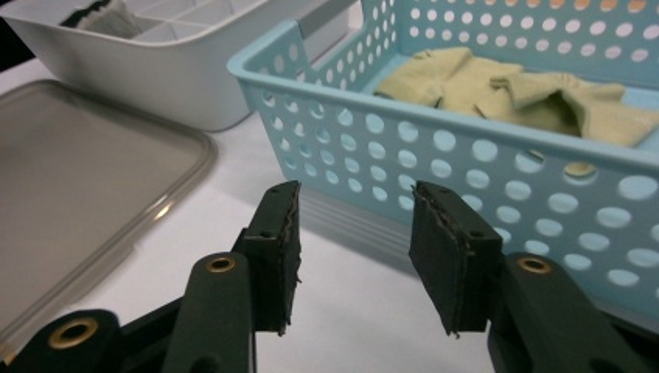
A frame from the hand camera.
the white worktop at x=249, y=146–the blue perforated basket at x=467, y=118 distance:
17.8 cm
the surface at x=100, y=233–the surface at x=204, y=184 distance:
7.1 cm
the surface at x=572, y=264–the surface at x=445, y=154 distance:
7.1 cm
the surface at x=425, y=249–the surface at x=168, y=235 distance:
17.0 cm
